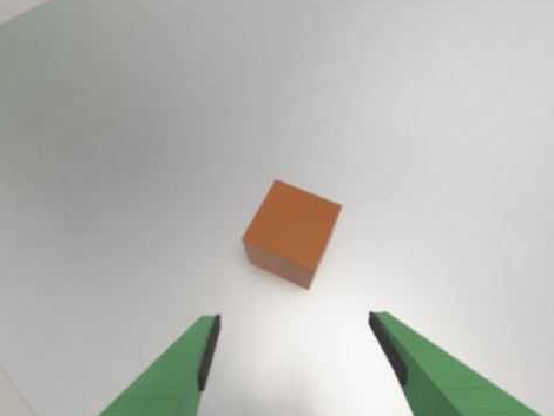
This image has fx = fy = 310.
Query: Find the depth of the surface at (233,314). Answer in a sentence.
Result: The depth is 9.7 inches.
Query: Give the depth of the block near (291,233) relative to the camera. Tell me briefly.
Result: 8.5 inches or so.
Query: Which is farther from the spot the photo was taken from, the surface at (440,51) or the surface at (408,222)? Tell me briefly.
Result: the surface at (440,51)
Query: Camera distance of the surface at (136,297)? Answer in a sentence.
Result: Its depth is about 10.0 inches.
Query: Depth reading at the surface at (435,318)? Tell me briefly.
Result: About 9.4 inches.
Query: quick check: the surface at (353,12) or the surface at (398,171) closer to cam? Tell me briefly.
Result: The surface at (398,171), by the look of it.
